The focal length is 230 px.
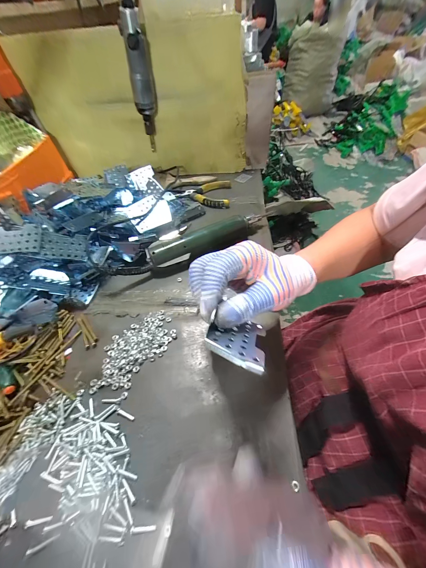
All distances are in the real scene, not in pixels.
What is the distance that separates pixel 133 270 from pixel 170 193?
25.1 centimetres

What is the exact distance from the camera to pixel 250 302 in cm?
18.8

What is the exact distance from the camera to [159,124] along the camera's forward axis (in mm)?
500

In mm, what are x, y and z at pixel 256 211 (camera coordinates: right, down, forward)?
(99, -162, 506)

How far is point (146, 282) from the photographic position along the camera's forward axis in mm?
381

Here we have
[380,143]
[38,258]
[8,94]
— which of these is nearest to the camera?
[38,258]

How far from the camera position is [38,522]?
0.21m

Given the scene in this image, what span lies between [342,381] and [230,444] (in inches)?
6.15

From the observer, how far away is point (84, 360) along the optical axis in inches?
11.89

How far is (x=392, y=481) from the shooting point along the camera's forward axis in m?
0.24

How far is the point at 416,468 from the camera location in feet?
0.56

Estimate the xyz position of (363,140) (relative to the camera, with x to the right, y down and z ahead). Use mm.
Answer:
(1419, -1352, 2124)

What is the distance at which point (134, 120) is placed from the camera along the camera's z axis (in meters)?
0.51

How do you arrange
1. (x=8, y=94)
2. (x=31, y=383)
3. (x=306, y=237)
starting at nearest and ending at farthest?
(x=31, y=383) → (x=8, y=94) → (x=306, y=237)

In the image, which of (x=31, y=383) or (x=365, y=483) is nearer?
(x=365, y=483)

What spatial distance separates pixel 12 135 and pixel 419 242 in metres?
0.76

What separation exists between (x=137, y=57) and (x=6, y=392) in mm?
565

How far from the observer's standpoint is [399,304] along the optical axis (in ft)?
0.68

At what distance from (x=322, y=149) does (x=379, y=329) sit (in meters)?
2.66

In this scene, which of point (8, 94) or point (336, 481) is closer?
point (336, 481)

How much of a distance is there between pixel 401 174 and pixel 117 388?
99.53 inches

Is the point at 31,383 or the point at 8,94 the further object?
the point at 8,94

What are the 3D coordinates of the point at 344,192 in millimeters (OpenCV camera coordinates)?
(1061, -740, 1816)
